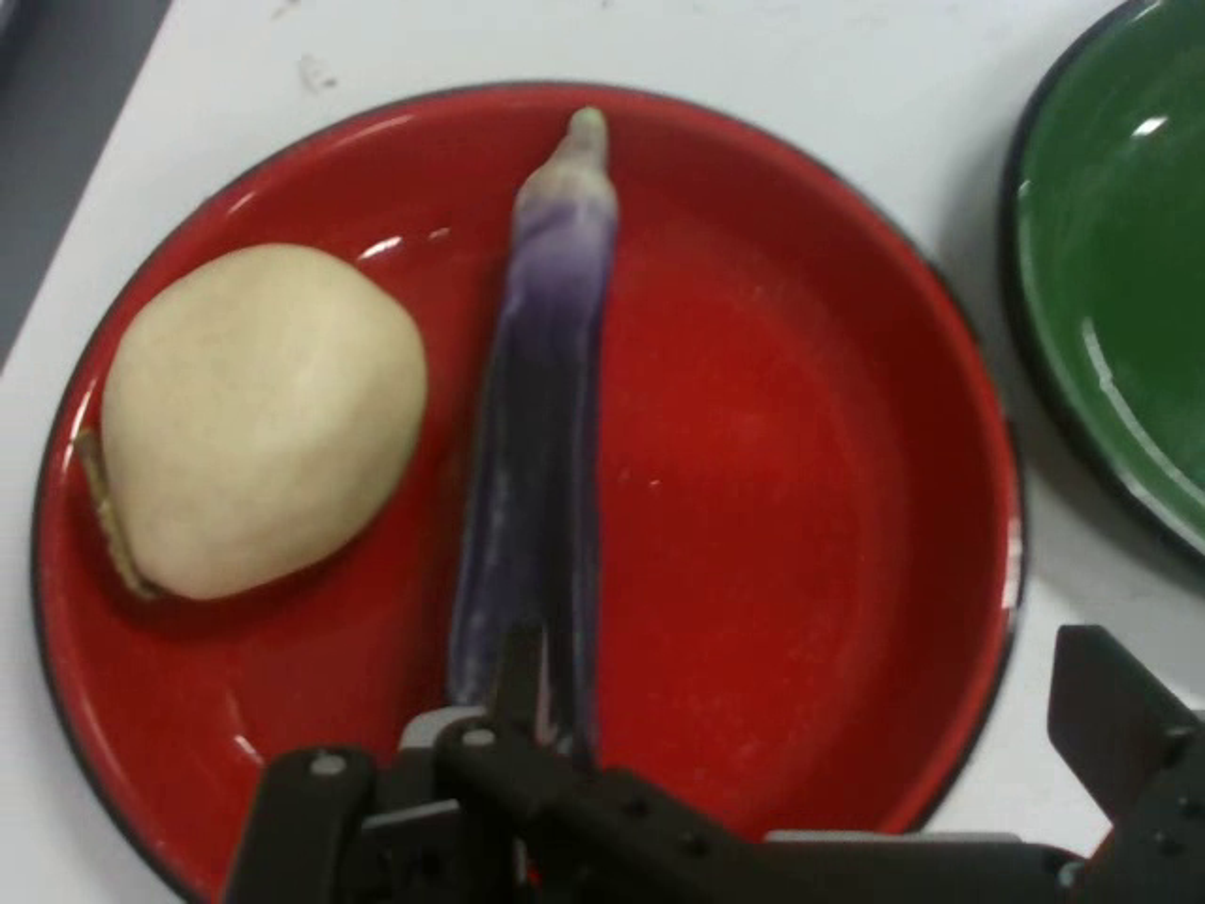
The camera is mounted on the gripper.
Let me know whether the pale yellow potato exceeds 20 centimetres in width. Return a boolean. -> False
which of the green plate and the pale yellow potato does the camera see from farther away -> The green plate.
